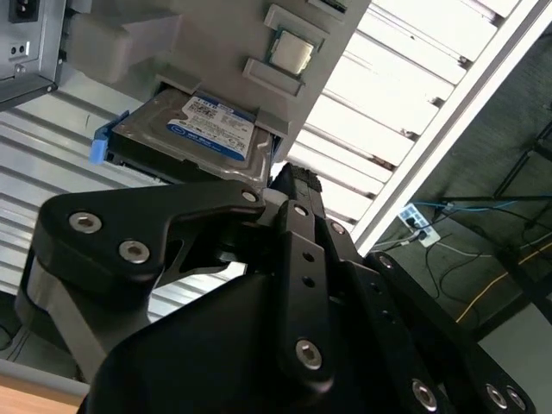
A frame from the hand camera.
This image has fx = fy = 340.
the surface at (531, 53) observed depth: 106.3 centimeters.
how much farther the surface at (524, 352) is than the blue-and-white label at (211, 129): 122.3 centimeters.
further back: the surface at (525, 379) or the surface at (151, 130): The surface at (525, 379).
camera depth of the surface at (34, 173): 39.8 centimeters.
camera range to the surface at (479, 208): 123.2 centimeters.
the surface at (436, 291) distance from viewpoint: 158.8 centimeters.
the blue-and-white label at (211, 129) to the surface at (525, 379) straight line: 181.0 centimeters.
